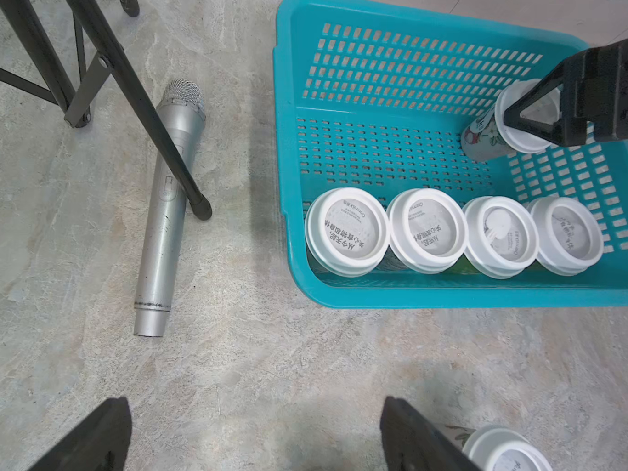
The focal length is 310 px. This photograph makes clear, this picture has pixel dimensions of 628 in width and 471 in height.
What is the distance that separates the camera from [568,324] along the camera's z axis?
41.0 centimetres

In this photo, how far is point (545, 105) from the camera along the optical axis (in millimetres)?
349

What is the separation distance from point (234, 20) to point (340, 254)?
31.7 cm

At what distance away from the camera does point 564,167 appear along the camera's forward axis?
387 mm

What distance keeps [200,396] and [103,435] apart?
8.29 inches

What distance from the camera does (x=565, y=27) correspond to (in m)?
0.563

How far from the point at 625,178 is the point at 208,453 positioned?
1.462ft

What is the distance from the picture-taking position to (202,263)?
0.937 feet

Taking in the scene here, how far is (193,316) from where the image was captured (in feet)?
0.889

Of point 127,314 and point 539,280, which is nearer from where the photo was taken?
point 127,314

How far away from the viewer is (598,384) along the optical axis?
402mm

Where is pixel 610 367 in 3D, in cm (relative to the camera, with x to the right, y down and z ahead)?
(32.2, 13.7, 41.3)

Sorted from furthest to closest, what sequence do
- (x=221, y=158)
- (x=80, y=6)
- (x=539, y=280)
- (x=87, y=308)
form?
(x=539, y=280)
(x=221, y=158)
(x=87, y=308)
(x=80, y=6)

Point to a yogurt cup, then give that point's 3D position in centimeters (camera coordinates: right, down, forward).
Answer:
(479, 143), at (18.9, -10.2, 40.6)

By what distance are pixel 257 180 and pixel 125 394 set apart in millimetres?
223

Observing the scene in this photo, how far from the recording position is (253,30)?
37.8cm

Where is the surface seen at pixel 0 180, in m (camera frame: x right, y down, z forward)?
(-0.293, -0.049, 0.240)

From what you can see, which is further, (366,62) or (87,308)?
(366,62)
